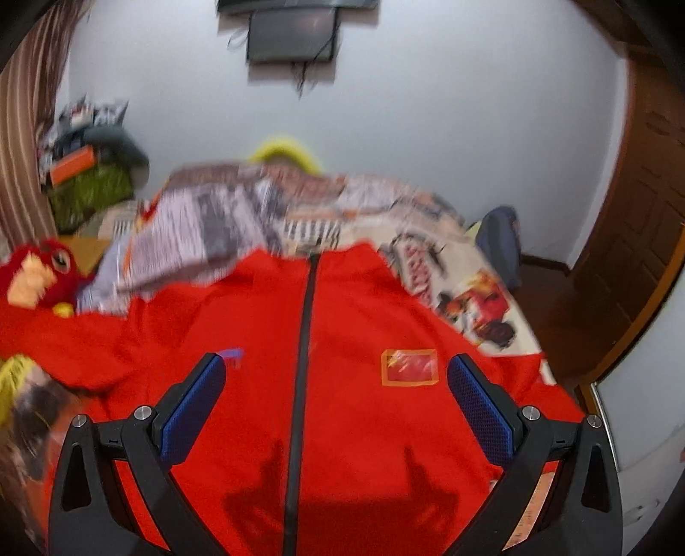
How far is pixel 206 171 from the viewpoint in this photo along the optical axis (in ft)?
1.635

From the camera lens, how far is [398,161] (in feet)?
3.906

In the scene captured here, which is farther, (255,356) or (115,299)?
(115,299)

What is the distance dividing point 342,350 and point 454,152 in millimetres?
1276

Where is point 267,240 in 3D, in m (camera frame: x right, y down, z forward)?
(-0.121, -0.077, 0.469)

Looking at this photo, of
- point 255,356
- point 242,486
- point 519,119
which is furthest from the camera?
point 519,119

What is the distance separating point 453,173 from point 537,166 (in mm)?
572

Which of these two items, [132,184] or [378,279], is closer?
[378,279]

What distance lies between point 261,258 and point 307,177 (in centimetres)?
28.3

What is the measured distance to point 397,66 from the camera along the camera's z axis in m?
0.875

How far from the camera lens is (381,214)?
19.61 inches

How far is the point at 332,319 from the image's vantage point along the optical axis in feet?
0.969

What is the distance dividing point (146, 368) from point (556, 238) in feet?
7.075

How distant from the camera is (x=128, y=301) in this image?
1.227 ft

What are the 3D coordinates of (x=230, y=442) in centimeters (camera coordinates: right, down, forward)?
(-9.2, 14.3, 19.1)

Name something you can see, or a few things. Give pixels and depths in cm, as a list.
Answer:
- black zipper [304,342]: 27.3 cm
- crumpled printed quilt [240,223]: 45.7 cm
- large red zip jacket [343,385]: 24.1 cm

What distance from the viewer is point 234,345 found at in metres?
0.283

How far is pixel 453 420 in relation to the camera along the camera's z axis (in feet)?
0.707
